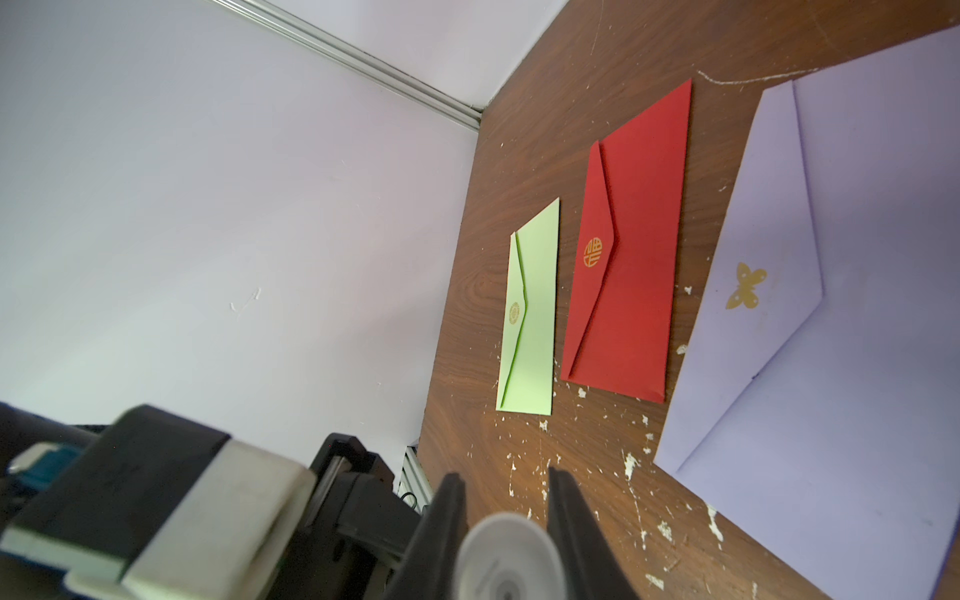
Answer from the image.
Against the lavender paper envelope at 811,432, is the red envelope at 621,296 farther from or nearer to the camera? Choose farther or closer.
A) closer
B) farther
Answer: B
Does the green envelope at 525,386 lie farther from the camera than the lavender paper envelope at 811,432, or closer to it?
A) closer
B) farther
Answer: B
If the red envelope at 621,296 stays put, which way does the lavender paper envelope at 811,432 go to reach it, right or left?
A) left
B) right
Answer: A
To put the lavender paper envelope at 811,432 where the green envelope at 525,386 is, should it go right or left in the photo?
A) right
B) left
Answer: B
